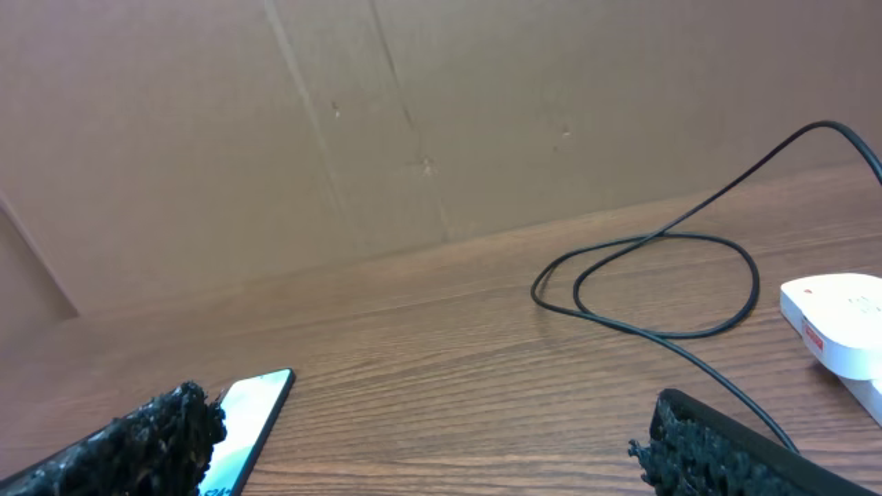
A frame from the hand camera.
If the camera fired its flash, would the phone at <255, 397> catch more of that light than the white adapter at <831, 303>?
=> no
After rotating the image a quarter turn to the left, would the phone at <255, 397> sit below or above the white adapter at <831, 303>?
=> below
If a robot cleared objects in order of distance from the camera, farthest first, would the white adapter at <831, 303> be cleared before the phone at <255, 397>?
=> no
Is it wrong to say that the phone at <255, 397> sits left of the white adapter at <831, 303> from the camera's point of view?
=> no
